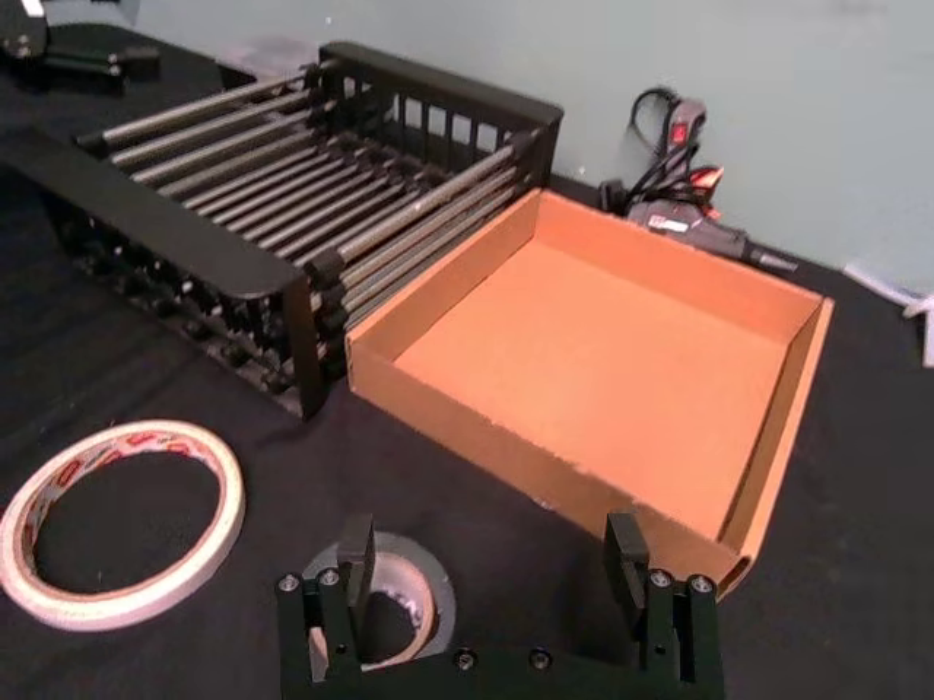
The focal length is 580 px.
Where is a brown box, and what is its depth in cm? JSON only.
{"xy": [615, 368], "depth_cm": 33.6}
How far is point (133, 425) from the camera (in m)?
0.270
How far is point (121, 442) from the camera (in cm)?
26.6
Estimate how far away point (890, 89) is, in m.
0.355
